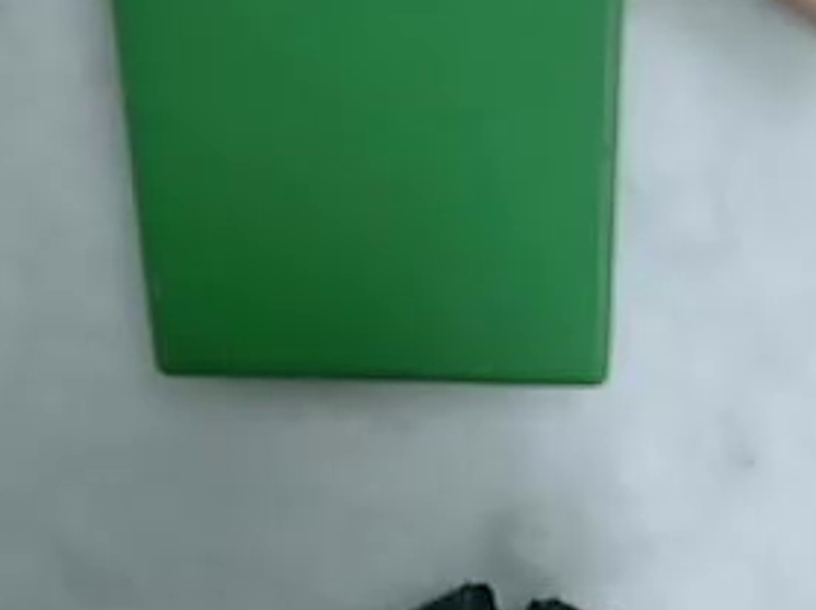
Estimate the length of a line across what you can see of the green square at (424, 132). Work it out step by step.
True size ~ 3.6 cm
Edge pixels: (129, 128), (613, 136)
Apparent size = sqrt((613 - 129)**2 + (136 - 128)**2) = 484 px
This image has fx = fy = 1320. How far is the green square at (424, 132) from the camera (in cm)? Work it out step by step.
Distance from the camera = focal length * true size / apparent size = 1320 * 3.6 / 484 = 9.8 cm
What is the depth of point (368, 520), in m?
0.118
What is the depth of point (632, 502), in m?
0.118
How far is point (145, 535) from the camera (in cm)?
11.9
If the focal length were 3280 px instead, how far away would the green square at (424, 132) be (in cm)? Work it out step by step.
Distance from the camera = focal length * true size / apparent size = 3280 * 3.6 / 484 = 24.4 cm
